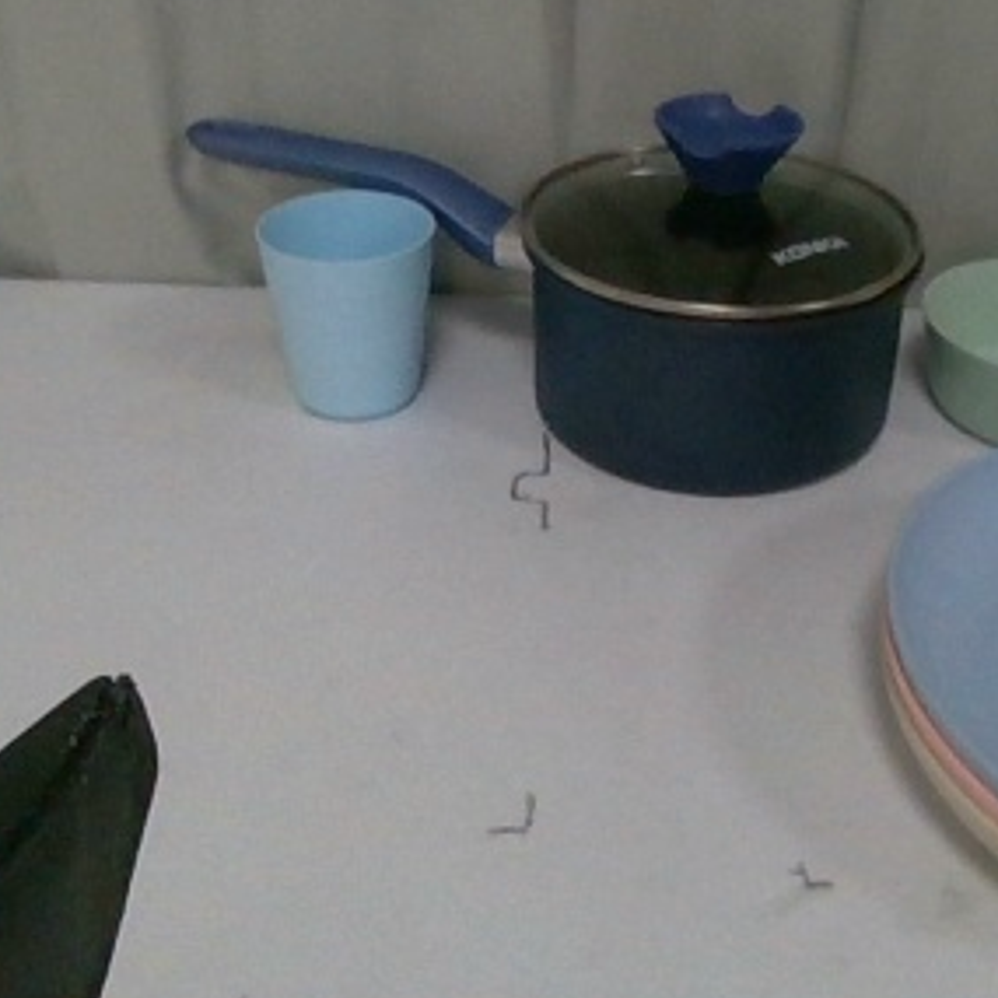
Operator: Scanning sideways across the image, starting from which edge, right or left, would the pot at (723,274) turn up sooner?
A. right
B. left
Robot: A
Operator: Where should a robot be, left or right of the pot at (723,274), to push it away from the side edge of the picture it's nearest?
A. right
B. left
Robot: A
